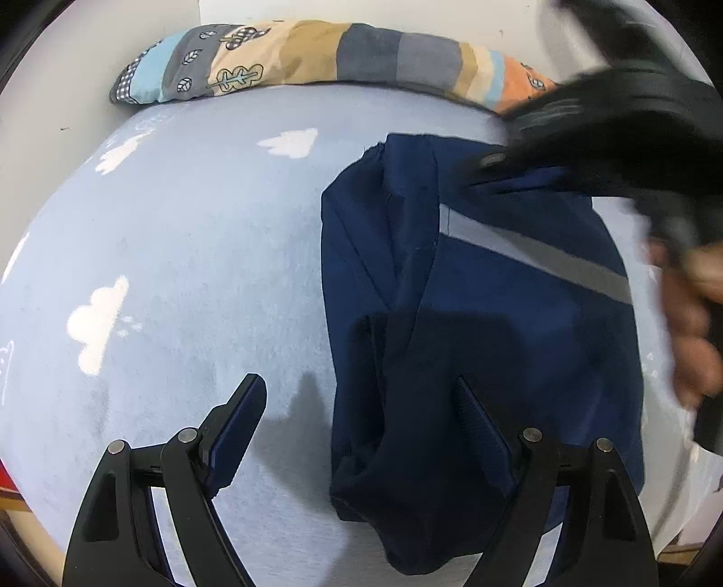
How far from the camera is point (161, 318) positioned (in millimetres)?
180

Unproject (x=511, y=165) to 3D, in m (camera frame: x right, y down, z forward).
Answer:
(0.084, -0.076, 0.124)

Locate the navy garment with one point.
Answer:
[475,316]

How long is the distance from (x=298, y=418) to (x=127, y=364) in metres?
0.15

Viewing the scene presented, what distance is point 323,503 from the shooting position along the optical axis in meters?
0.13

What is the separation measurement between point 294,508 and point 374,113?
48.2cm

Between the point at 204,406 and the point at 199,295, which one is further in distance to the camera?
the point at 199,295

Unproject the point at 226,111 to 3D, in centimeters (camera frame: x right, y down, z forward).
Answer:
(-23.8, -34.2, 37.1)

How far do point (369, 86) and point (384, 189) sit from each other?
42.0cm

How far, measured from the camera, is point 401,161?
0.19 m

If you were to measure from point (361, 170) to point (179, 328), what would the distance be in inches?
7.41

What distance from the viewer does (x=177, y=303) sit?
18.7 cm

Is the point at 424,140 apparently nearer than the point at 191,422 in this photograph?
No

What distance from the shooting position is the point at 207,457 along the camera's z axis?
6.2 cm

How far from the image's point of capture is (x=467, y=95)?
15.38 inches

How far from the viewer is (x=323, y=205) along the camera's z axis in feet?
0.61

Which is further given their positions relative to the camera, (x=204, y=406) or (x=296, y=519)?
(x=204, y=406)

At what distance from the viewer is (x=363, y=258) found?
6.56 inches

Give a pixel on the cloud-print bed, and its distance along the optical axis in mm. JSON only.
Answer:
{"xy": [190, 253], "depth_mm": 212}
